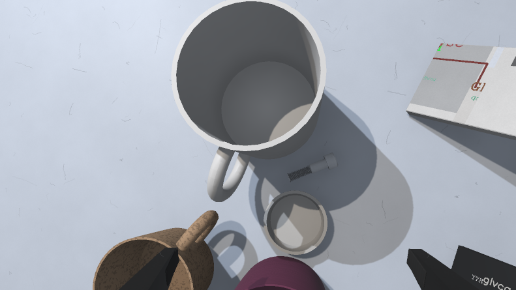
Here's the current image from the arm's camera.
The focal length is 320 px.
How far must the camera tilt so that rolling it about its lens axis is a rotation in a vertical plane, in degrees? 80°
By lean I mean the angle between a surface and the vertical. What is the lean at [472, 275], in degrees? 33°
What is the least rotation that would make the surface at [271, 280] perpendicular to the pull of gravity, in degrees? 90°
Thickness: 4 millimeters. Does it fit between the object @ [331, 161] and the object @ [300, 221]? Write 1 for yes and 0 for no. 1
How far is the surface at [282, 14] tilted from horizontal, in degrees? 90°
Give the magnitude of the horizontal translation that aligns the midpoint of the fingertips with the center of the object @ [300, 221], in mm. 4 millimeters
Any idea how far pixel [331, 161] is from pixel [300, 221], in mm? 56 millimeters
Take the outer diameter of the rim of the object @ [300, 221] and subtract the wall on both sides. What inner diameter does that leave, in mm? 46 millimeters
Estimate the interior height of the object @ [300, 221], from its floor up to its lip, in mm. 11 millimeters
